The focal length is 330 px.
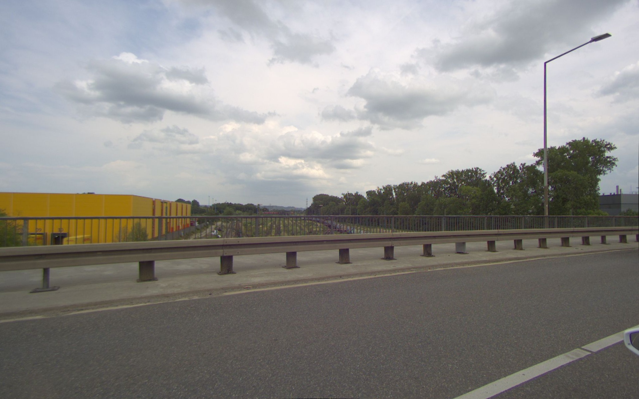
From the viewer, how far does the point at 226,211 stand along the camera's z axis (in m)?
8.78

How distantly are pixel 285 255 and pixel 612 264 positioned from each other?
7.97m

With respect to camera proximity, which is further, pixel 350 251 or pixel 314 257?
pixel 350 251

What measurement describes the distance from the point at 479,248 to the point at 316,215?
491 cm

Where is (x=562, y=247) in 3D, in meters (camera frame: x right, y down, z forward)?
(7.83, 1.42, 10.66)

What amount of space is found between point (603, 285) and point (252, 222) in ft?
25.5

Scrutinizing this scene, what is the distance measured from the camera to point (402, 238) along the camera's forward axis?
7.89 meters

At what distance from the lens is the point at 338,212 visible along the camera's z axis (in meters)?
10.6

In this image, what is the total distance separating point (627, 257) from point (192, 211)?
12084mm

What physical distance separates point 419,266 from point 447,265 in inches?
28.5

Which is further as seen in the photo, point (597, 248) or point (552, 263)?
point (597, 248)

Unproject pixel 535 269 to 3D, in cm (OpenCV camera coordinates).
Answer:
(469, 142, 720)

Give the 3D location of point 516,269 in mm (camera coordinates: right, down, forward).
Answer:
(4319, 1441, 7277)

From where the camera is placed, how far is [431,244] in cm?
1044

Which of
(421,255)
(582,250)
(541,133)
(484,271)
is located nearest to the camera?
(484,271)

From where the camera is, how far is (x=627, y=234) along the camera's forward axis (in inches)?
623

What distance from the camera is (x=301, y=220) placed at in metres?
9.91

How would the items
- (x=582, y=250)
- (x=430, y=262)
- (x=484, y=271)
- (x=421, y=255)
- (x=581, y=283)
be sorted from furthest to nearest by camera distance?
(x=582, y=250) → (x=421, y=255) → (x=430, y=262) → (x=484, y=271) → (x=581, y=283)

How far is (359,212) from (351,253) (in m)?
2.76

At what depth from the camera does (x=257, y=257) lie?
24.5ft

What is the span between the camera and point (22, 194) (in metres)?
77.3

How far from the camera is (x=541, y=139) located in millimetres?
16361

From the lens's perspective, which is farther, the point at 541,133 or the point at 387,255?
the point at 541,133
